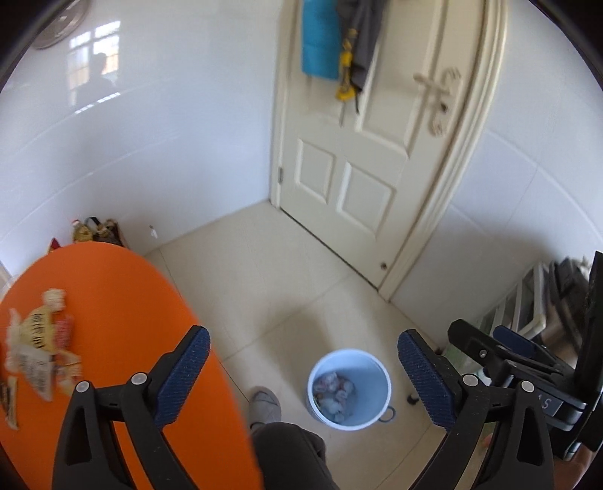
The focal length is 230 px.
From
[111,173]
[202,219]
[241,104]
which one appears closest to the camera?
[111,173]

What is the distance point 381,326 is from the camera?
3.388 ft

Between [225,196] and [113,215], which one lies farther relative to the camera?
[225,196]

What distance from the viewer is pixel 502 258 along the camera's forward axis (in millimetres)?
641

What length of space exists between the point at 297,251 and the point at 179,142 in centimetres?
83.6

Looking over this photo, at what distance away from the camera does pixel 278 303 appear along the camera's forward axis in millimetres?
1077

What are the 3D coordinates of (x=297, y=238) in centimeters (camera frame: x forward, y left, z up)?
(137.2, 1.2, 7.9)

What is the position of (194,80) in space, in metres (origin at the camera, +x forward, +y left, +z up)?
(0.700, 0.432, 0.707)

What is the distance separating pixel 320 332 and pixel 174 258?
874 millimetres

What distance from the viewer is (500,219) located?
59.9 centimetres

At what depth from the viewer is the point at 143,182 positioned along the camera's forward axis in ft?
2.748

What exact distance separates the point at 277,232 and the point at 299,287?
40.3 centimetres

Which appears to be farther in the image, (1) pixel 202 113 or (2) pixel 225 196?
(2) pixel 225 196

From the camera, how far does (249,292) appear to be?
1.096 meters

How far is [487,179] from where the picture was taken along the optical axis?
1.922 ft

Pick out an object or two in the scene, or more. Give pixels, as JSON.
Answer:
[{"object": "cream door", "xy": [362, 143]}, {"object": "pale blue bucket", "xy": [349, 388]}, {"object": "orange table", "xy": [124, 320]}]

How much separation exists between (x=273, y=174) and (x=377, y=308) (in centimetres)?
96.0

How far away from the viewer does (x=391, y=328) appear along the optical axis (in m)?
1.028
